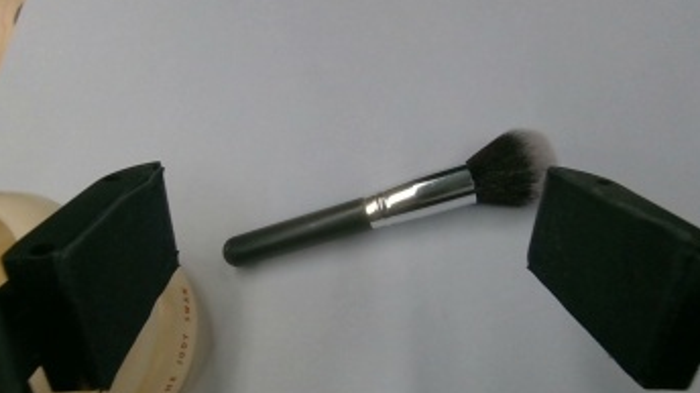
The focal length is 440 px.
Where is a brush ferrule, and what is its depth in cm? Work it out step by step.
Location: (440, 192)
Opposite edges: (366, 212), (472, 183)
Size in the image = sqrt((472 - 366)**2 + (212 - 183)**2) = 110 px
Actual size ~ 5.0 cm
Depth = focal length * actual size / size in the image = 440 * 5.0 / 110 = 20.0 cm
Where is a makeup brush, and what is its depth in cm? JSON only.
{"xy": [499, 178], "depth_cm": 19.5}
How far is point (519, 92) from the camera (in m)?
0.229
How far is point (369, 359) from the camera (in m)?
0.206
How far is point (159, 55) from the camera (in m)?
0.316
